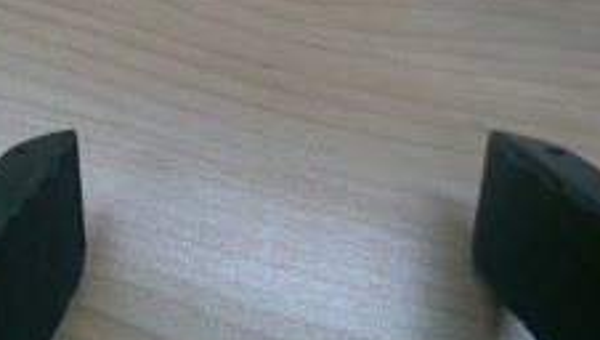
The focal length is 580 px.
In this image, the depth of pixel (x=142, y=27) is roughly thirteen centimetres.
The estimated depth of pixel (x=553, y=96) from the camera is thirteen centimetres.
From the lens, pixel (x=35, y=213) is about seven centimetres away.
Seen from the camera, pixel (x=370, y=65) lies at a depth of thirteen centimetres.
